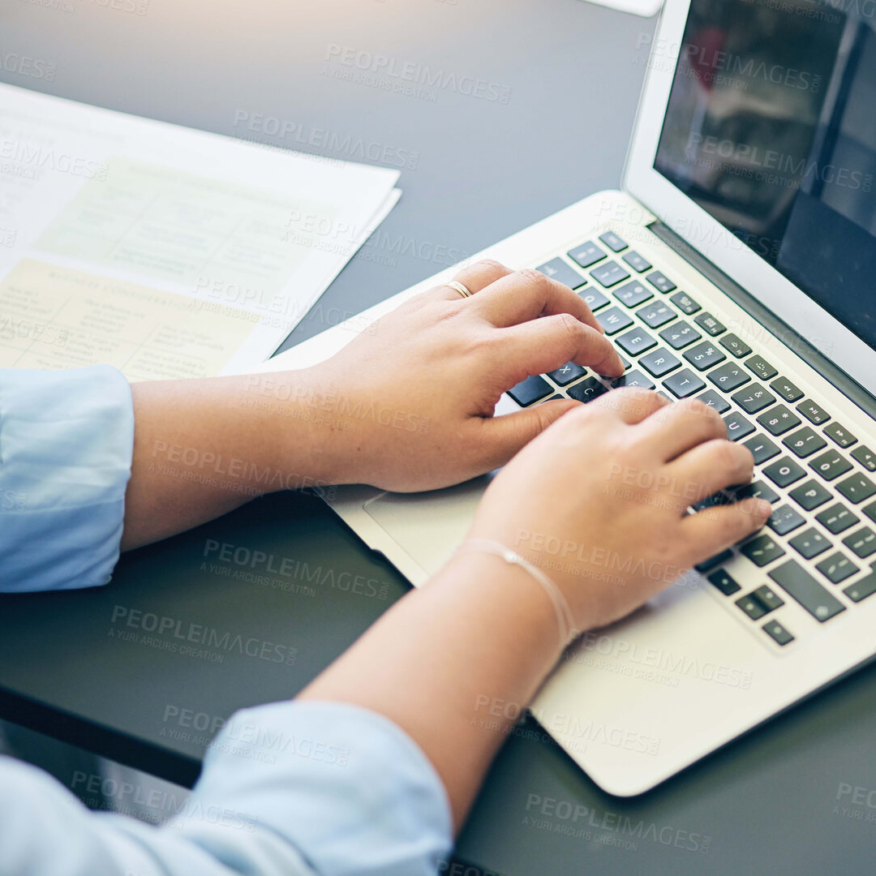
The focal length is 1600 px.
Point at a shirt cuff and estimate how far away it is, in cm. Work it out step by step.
Position in the image: (54, 480)
Edge pixels: (35, 590), (74, 371)
Size in the image = √((74 − 35)² + (590 − 371)²) = 222 px
Real size ≈ 10.3 cm
Depth = focal length × real size ÷ size in the image = 1600 × 10.3 ÷ 222 = 74.2 cm
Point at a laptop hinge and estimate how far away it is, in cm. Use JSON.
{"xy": [829, 369], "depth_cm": 84.4}
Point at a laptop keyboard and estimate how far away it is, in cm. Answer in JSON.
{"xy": [783, 434], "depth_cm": 80.5}
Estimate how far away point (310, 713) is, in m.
0.655
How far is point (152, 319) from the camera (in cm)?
87.3
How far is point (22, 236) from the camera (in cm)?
91.4
